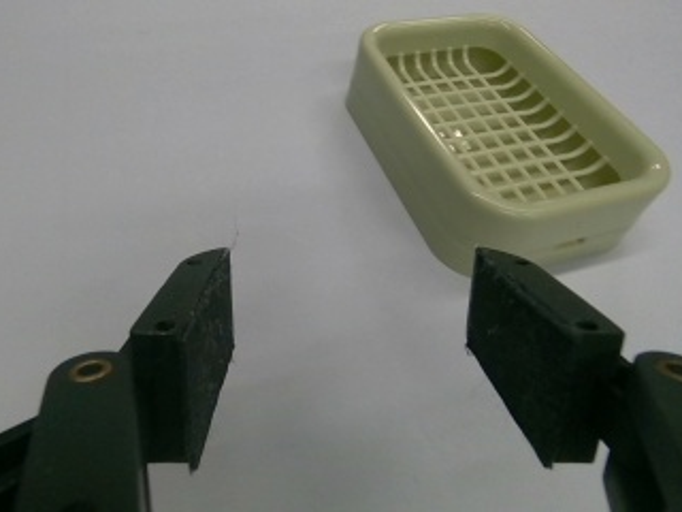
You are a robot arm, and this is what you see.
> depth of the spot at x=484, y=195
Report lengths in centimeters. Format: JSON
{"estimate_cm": 15.1}
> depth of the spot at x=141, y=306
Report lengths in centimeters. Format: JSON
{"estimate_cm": 14.3}
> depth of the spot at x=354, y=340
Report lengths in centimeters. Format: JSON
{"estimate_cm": 14.8}
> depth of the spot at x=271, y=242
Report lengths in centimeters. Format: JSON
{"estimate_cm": 16.6}
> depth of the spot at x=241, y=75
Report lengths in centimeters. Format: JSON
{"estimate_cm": 22.3}
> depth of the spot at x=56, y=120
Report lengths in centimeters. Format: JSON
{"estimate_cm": 18.7}
